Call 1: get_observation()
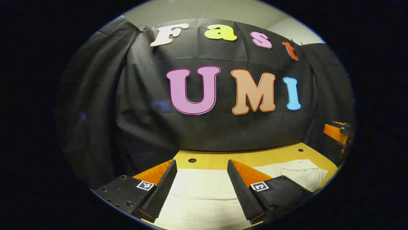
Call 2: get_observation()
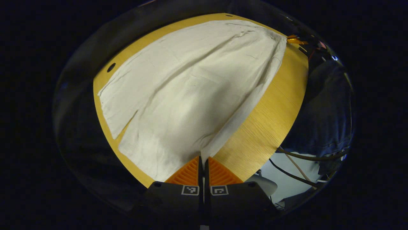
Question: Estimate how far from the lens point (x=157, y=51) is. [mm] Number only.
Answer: 222

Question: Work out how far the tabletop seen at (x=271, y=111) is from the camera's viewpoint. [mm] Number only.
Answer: 175

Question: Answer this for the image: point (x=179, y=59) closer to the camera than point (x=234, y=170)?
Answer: no

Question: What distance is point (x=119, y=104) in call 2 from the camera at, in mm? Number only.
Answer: 206

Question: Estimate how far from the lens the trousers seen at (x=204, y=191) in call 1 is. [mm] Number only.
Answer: 328

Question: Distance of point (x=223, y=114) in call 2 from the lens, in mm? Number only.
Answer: 181

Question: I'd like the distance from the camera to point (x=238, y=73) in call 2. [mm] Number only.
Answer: 189

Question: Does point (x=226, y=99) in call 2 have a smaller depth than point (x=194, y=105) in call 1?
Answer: yes

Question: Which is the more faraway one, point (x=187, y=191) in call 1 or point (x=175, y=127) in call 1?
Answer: point (x=175, y=127) in call 1

